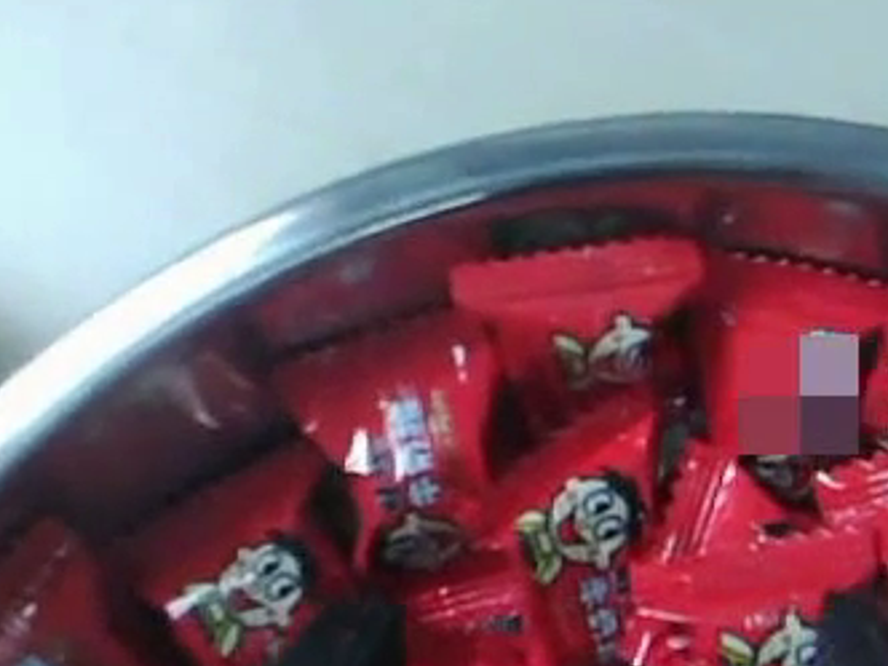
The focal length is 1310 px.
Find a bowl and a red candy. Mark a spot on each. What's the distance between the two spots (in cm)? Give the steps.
Bowl: pixel (148, 397), depth ~ 16.0 cm
Red candy: pixel (391, 402), depth ~ 16.8 cm
Difference across the image ~ 2.8 cm
Depth difference = 16.8 - 16.0 = 0.8 cm
Total distance = sqrt(difference across the image**2 + depth difference**2) = sqrt(2.8**2 + 0.8**2) = 2.9 cm
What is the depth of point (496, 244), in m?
0.16
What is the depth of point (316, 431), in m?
0.17
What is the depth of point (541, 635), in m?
0.17
